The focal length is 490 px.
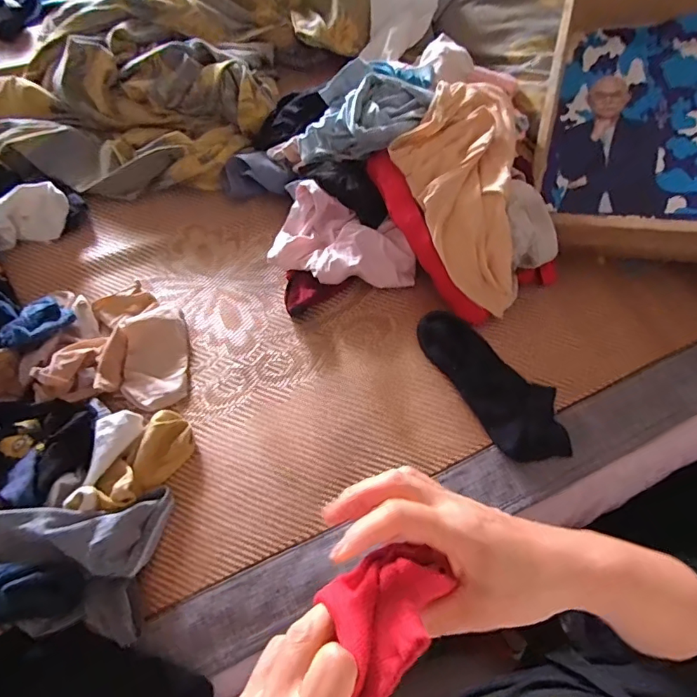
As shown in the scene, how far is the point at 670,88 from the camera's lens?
67.3 cm

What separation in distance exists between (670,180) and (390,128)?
0.39m

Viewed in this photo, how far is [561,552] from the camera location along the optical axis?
0.28 metres

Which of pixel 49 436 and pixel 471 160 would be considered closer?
pixel 49 436

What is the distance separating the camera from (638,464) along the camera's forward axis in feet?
1.70

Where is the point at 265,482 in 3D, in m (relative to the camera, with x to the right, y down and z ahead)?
(-0.086, 0.140, 0.507)

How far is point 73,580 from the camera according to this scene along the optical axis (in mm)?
427

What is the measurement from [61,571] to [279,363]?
28.3 cm

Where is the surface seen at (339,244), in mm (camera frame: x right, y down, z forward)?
(-11, -128, 599)

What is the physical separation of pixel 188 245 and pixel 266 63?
36.9 cm

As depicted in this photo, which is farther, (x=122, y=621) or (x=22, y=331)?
(x=22, y=331)

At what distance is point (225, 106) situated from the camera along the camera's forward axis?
27.71 inches

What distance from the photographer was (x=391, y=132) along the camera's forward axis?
56.5 centimetres

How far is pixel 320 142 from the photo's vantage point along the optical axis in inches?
24.50

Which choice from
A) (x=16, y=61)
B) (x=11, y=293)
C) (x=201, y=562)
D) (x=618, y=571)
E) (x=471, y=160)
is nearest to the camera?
(x=618, y=571)

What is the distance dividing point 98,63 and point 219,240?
324 mm

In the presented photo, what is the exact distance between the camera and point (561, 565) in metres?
0.28

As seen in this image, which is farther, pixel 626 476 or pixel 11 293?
pixel 11 293

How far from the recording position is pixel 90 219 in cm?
69.1

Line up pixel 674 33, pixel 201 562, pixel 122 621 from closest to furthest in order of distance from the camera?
pixel 122 621 → pixel 201 562 → pixel 674 33

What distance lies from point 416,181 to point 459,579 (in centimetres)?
42.6

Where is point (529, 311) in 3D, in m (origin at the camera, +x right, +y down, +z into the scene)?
(0.222, -0.045, 0.598)

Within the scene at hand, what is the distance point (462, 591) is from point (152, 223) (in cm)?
62.0
